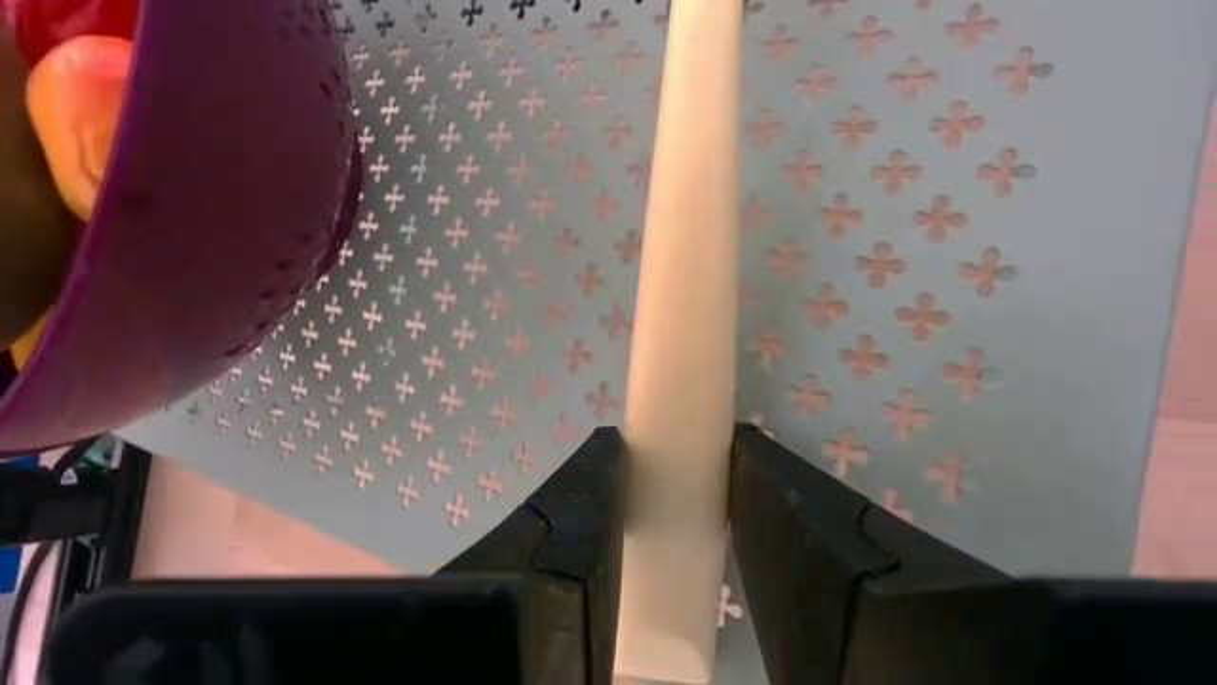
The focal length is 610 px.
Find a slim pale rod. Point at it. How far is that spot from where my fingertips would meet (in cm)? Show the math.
Where the fingertips would meet: at (671, 449), depth ≈ 10.9 cm
Slim pale rod: at (679, 343), depth ≈ 10.0 cm
Ahead = object depth - fingertip depth = 10.0 - 10.9 = -0.9 cm
Right of the fingertips ≈ 0.0 cm
Down from the fingertips ≈ -1.9 cm
Distance = √(ahead² + right² + down²) = √((-0.9)² + 0.0² + (-1.9)²) = 2.1 cm
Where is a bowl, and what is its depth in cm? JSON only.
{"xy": [181, 227], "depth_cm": 9.8}
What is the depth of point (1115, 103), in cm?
8.8
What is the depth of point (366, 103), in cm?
17.1
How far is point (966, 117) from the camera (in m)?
0.10
